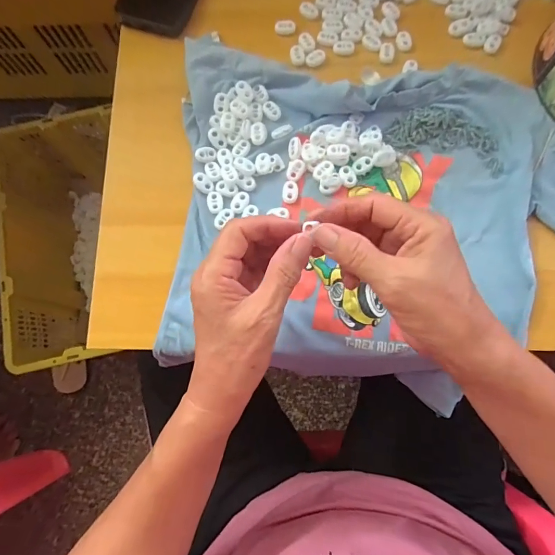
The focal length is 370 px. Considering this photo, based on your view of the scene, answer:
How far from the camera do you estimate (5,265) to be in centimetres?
66.9

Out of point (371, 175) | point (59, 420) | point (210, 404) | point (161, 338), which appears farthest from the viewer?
point (59, 420)

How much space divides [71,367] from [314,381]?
1.791ft

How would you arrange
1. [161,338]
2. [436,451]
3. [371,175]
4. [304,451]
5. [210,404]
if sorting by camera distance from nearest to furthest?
[210,404]
[161,338]
[371,175]
[436,451]
[304,451]

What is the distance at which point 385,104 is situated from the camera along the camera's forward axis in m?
0.379

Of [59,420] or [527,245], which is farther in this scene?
[59,420]

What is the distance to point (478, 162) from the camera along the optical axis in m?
0.369

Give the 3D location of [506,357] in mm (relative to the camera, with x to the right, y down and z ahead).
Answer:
(134, 47, 219)

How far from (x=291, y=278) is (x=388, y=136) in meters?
0.220

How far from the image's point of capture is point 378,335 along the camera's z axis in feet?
1.110

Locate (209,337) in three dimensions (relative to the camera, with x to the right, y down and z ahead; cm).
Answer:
(-4.4, 3.8, 23.9)

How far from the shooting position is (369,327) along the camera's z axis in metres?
0.341

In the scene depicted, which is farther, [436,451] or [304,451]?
[304,451]

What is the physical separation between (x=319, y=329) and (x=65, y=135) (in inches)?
27.74

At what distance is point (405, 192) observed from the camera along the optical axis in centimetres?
36.4

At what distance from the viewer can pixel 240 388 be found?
9.47 inches

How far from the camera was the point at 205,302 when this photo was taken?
0.239 metres

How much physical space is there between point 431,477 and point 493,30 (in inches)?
19.65

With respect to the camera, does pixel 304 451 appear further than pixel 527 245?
Yes

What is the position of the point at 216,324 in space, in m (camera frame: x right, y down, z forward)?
(-0.039, 0.030, 0.236)

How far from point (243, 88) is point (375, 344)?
0.938 feet

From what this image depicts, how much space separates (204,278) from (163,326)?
12.6 centimetres

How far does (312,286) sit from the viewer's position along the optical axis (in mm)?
352
